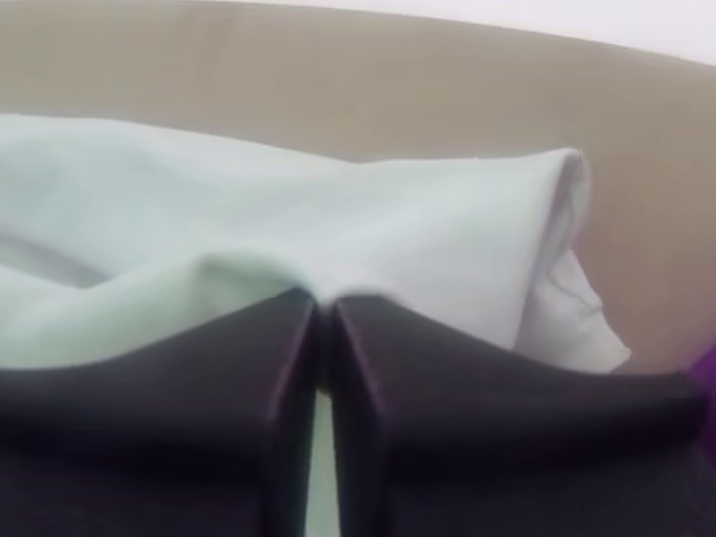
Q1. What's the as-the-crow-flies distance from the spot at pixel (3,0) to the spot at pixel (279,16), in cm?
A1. roughly 26.1 cm

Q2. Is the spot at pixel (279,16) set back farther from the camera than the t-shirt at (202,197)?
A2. Yes

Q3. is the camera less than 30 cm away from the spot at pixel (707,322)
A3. Yes

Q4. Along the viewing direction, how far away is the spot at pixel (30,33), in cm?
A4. I'd estimate 30.5 cm.

